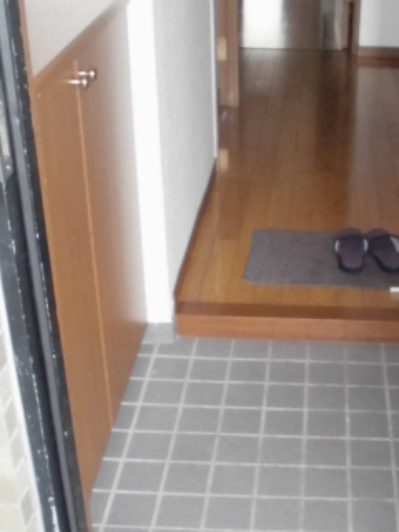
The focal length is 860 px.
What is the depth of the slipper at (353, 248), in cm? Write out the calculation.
Opposite edges: (350, 229), (350, 273)
Physical size across the line of sight ≈ 13.7 cm
Size in pixels = 273 − 229 = 44 px
Distance = focal length × physical size / size in pixels = 860 × 13.7 / 44 = 267.8 cm
